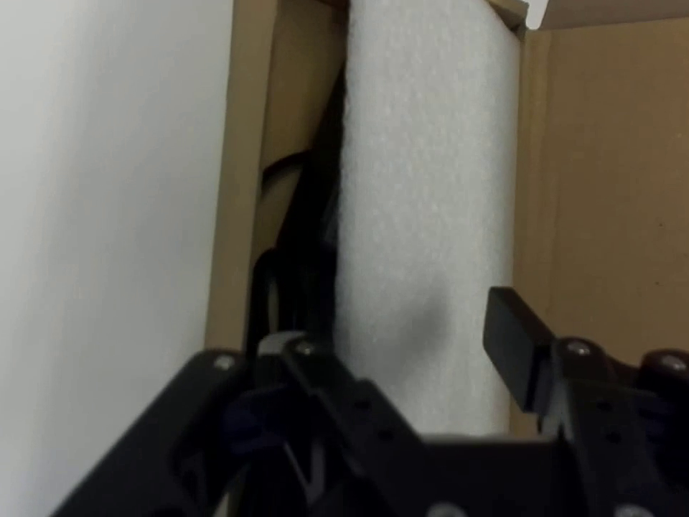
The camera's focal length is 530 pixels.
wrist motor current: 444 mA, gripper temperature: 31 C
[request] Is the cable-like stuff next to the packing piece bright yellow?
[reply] No, it's black.
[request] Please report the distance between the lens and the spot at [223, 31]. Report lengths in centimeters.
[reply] 21.5 cm.
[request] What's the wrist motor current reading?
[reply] The wrist motor current is 444 mA.
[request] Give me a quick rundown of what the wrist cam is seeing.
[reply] The camera looks down past dark gripper fingers into an open cardboard box. A pale foam piece sits in the box, with black cable-like items tucked beside it. A plain white surface fills the left side.
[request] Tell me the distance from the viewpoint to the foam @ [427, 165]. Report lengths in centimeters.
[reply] 19.0 cm.
